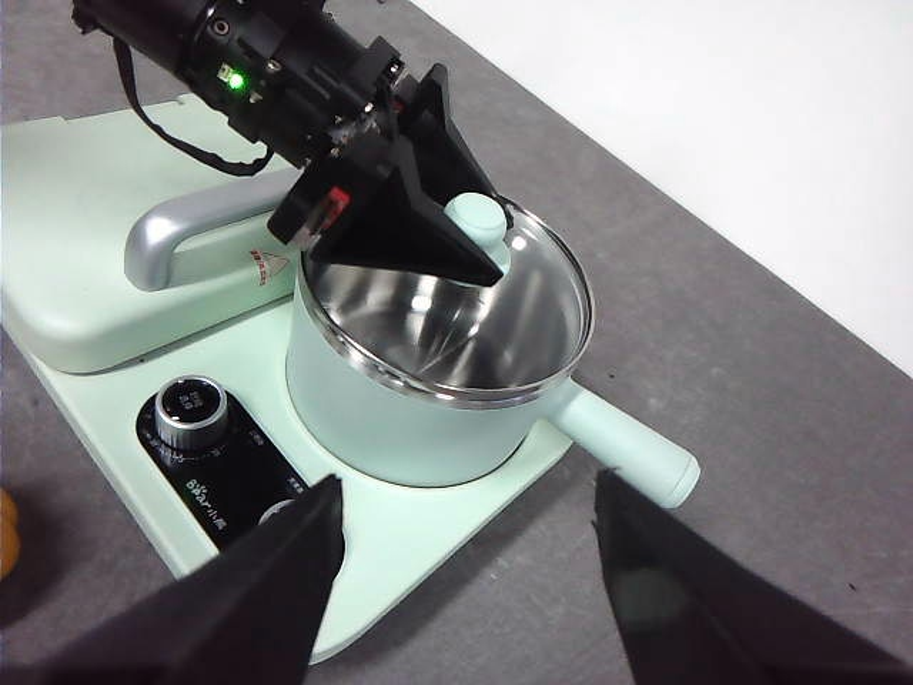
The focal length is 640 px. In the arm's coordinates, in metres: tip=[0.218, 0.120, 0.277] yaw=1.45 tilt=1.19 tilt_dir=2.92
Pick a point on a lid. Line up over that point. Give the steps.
Lid: pixel (535, 293)
Spot straight below the gripper: below the image
Offset right in the image ~ 0.071 m
Offset up in the image ~ 0.218 m
Image right, in the arm's axes = (cos(yaw), sin(yaw)) = (cos(1.45), sin(1.45)) = (0.121, 0.993)
Image up, in the arm's axes = (-sin(yaw), cos(yaw)) = (-0.993, 0.121)
Move = offset right * image right + offset up * image up = 0.071 * (0.121, 0.993) + 0.218 * (-0.993, 0.121) = (-0.208, 0.097) m
Target = tip + move = (0.218, 0.120) + (-0.208, 0.097) = (0.010, 0.217) m
Distance to move = sqrt((-0.208)**2 + 0.097**2) = 0.230 m
Lined up already (within 0.02 m)? 0.230 >= 0.02, so no
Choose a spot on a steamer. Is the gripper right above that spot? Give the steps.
Steamer: pixel (415, 420)
Spot straight below the gripper: below the image
Offset right in the image ~ 0.010 m
Offset up in the image ~ 0.123 m
Image right, in the arm's axes = (cos(yaw), sin(yaw)) = (cos(1.45), sin(1.45)) = (0.121, 0.993)
Image up, in the arm's axes = (-sin(yaw), cos(yaw)) = (-0.993, 0.121)
Move = offset right * image right + offset up * image up = 0.010 * (0.121, 0.993) + 0.123 * (-0.993, 0.121) = (-0.121, 0.025) m
Target = tip + move = (0.218, 0.120) + (-0.121, 0.025) = (0.097, 0.145) m
Distance to move = sqrt((-0.121)**2 + 0.025**2) = 0.124 m
Lined up (within 0.02 m)? 0.124 >= 0.02, so no
